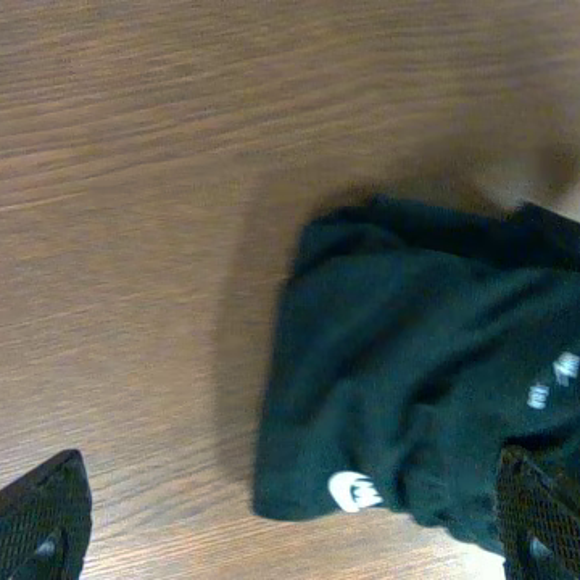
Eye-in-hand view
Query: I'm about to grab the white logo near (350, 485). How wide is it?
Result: 19 mm
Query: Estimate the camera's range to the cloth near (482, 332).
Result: 209 mm
